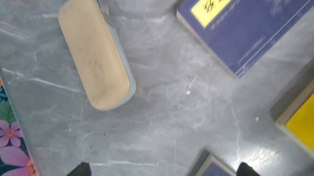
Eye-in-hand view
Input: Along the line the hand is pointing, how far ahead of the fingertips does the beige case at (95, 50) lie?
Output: For the fingertips to be even with the beige case at (95, 50), the arm must advance 0.157m.
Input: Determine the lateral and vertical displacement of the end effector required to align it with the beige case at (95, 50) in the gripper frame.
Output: To aim the arm at the beige case at (95, 50), jog it 0.097m to the left and 0.033m up.
